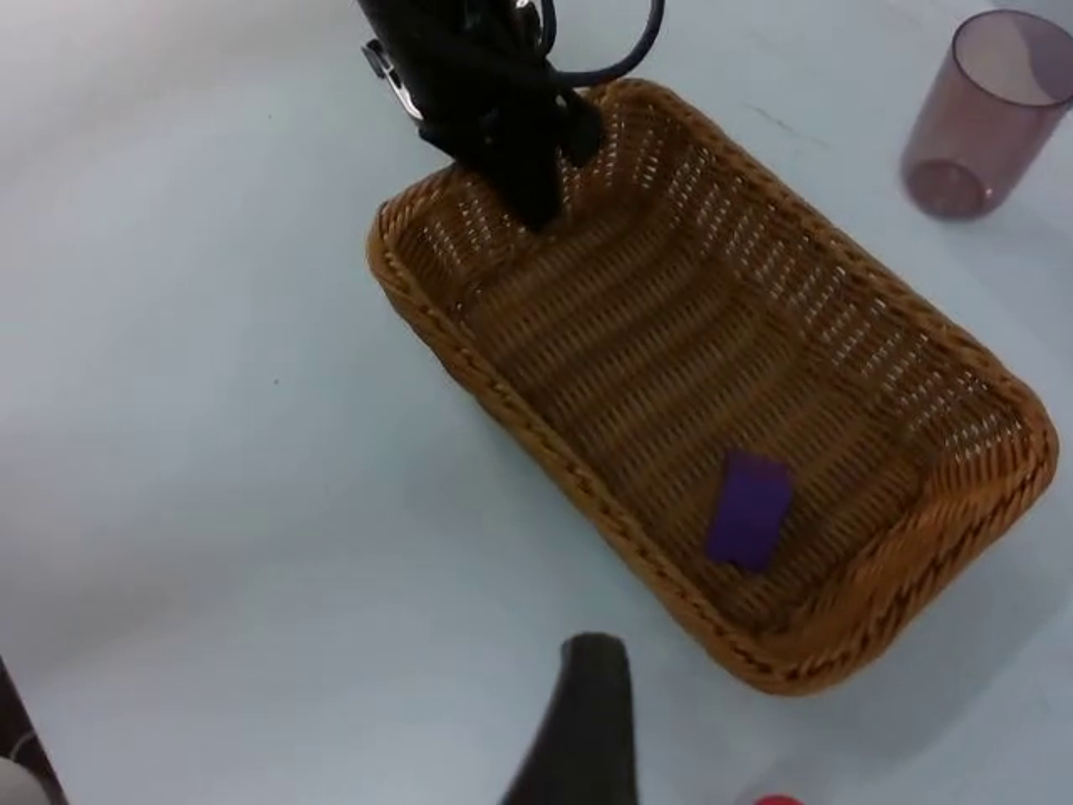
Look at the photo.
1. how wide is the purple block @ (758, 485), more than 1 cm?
Yes.
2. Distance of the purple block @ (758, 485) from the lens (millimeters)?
Roughly 465 mm from the viewpoint.
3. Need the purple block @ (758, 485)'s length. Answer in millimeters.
55 mm, roughly.
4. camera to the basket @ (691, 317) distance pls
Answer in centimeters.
About 54.5 cm from the camera.
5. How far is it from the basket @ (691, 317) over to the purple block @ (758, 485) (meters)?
It's about 0.119 m.
